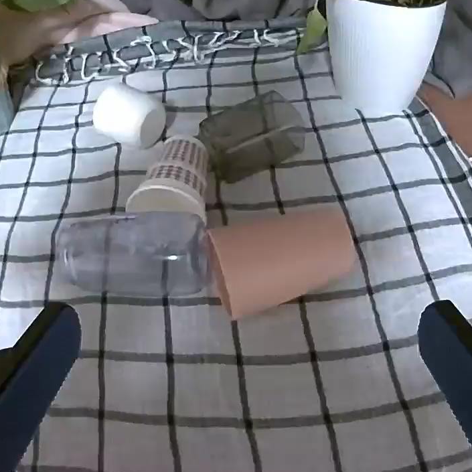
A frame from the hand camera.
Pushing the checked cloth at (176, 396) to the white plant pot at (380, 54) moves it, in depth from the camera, farther
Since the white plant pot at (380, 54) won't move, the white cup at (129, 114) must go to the right in the image to meet it.
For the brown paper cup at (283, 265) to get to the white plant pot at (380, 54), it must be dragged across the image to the right.
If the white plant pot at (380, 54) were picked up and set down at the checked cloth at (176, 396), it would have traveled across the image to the left.
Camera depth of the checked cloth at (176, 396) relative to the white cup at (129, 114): closer.
